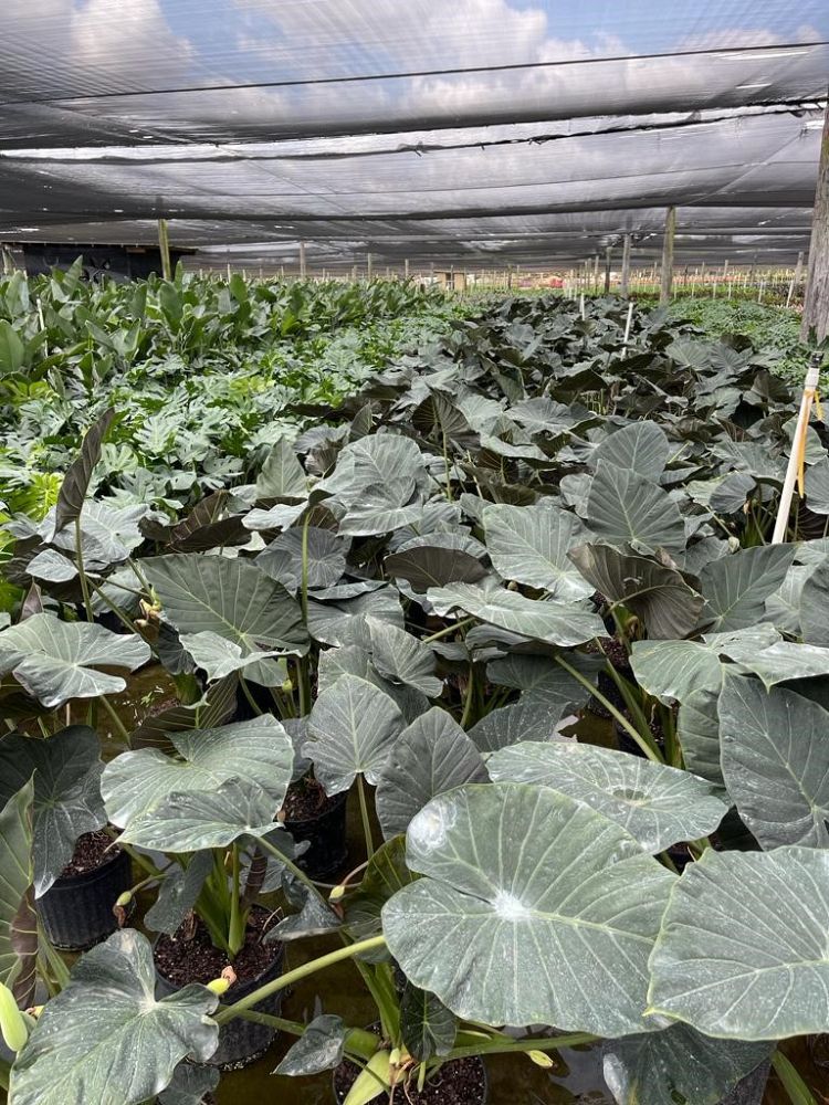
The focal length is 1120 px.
[request] Tell me how wide the plant stalk near (610,709) is. Reply in plain English.
[reply] Maybe 2 centimetres.
[request] farther from camera: the leaf stem near (297,976) or the black nursery pot near (240,1029)? Reply in plain English.
[reply] The black nursery pot is farther.
[request] gripper aperture needed for the leaf stem near (297,976)? Reply in plain English.
[reply] 2 centimetres wide.
[request] depth check: the plant stalk near (610,709) vs the large green leaf near (528,909), which is farther
Reply in plain English.
[reply] The plant stalk, it's more distant.
[request] Tell me if the black nursery pot near (240,1029) is wider than 21 centimetres. Answer yes or no.
[reply] yes
[request] I'm about to grab the large green leaf near (528,909). How wide is it? Reply in plain English.
[reply] The large green leaf near (528,909): about 42 centimetres.
